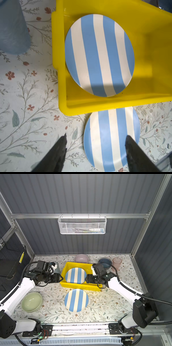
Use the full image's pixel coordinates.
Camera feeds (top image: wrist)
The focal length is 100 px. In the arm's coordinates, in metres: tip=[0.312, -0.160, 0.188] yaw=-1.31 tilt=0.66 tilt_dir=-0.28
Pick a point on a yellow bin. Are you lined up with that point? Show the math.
Yellow bin: at (158, 51)
Going straight down, the gripper lands at: (69, 112)
Offset right in the image ≈ 0.309 m
Offset up in the image ≈ 0.189 m
Image right, in the arm's axes = (cos(yaw), sin(yaw)) = (cos(-1.31), sin(-1.31)) = (0.258, -0.966)
Image up, in the arm's axes = (-sin(yaw), cos(yaw)) = (0.966, 0.258)
Move = offset right * image right + offset up * image up = 0.309 * (0.258, -0.966) + 0.189 * (0.966, 0.258) = (0.262, -0.250) m
Goal = tip + move = (0.312, -0.160) + (0.262, -0.250) = (0.574, -0.410) m
Distance to move = sqrt(0.262^2 + (-0.250)^2) = 0.362 m
Lined up (within 0.02 m)? 0.362 >= 0.02, so no
